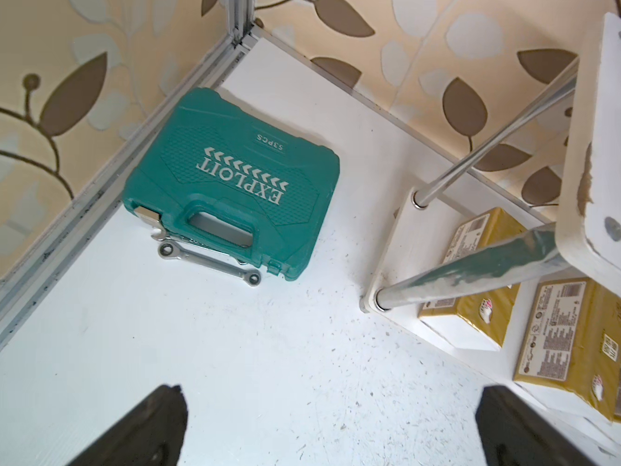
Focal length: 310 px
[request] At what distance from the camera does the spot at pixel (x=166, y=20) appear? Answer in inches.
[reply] 17.3 in
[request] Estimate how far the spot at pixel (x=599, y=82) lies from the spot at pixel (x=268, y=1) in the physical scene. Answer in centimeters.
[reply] 53.2 cm
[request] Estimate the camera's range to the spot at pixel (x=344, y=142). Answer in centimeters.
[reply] 54.4 cm
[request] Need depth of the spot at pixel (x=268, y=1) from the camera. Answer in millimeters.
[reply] 545 mm
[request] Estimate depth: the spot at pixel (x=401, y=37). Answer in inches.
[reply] 18.9 in
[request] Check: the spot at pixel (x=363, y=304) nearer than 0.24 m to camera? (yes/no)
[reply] no
